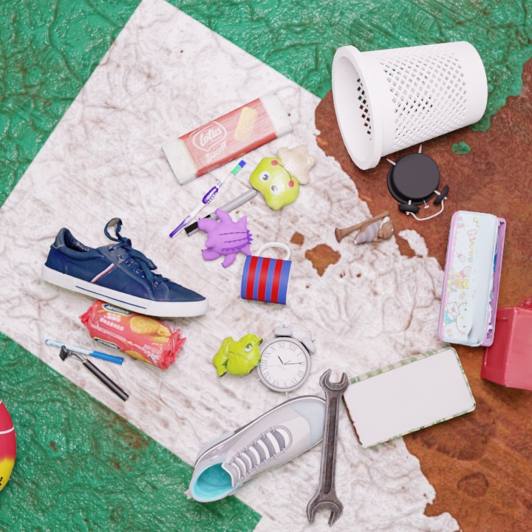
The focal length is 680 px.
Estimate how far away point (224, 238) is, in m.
1.127
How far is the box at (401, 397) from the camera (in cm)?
112.3
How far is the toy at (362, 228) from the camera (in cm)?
114.9
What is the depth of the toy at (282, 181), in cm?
116.4
